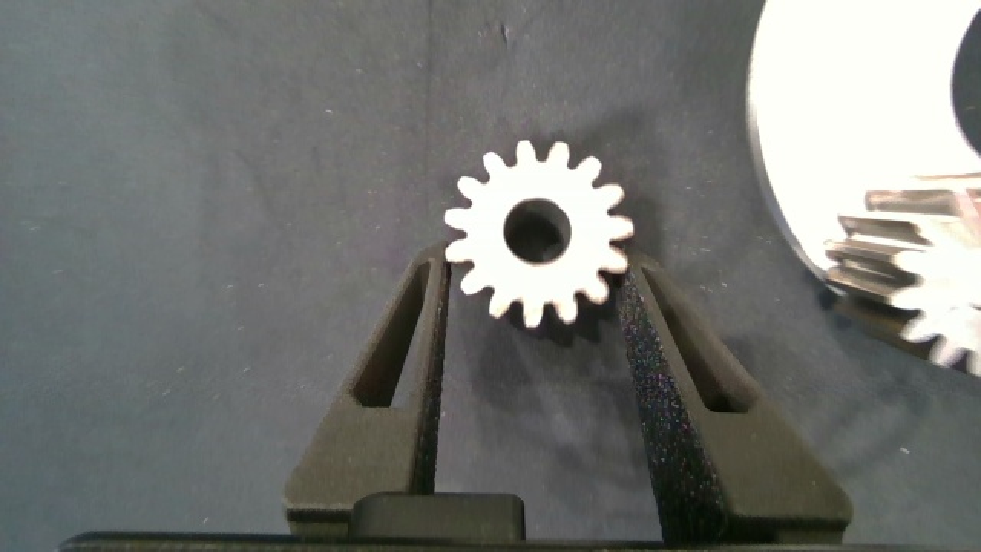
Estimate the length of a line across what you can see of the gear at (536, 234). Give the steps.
Real span ≈ 3.8 cm
Opposite edges: (466, 234), (632, 234)
Apparent span = 632 - 466 = 166 px
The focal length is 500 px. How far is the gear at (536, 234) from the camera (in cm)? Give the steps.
Depth = focal length · real span / apparent span = 500 · 3.8 / 166 = 11.4 cm
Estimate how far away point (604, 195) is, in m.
0.113
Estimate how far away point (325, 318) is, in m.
0.148
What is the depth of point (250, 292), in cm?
14.8
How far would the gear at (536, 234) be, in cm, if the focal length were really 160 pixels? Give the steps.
Depth = focal length · real span / apparent span = 160 · 3.8 / 166 = 3.7 cm
